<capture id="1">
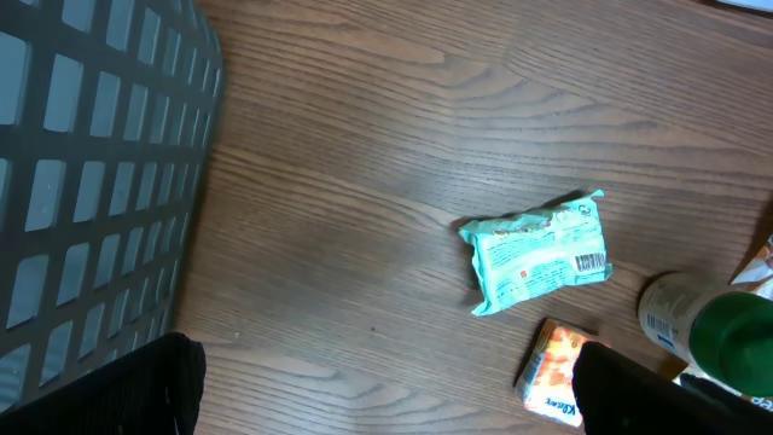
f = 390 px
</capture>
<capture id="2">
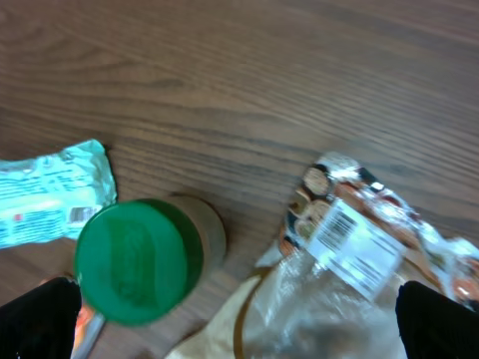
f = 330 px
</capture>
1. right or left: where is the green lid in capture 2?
left
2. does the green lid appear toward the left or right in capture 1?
right
